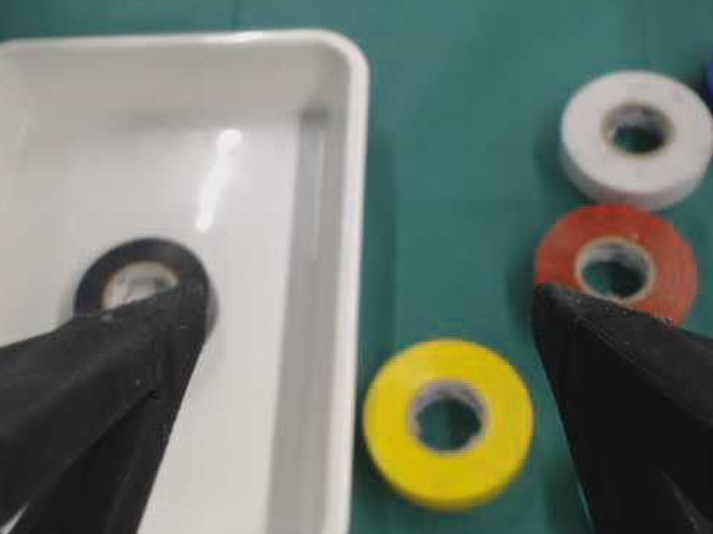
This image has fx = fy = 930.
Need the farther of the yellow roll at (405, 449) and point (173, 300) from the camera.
the yellow roll at (405, 449)
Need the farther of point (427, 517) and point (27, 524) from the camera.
point (427, 517)
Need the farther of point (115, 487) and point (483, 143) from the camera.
point (483, 143)
